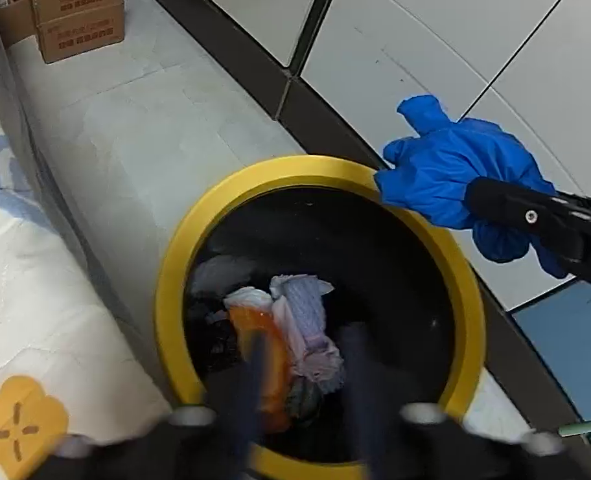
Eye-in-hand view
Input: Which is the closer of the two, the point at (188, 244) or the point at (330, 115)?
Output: point at (188, 244)
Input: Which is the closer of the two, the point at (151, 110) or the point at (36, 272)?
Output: point at (36, 272)
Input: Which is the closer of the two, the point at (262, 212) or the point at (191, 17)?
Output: point at (262, 212)
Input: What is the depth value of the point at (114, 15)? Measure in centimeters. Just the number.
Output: 99.5
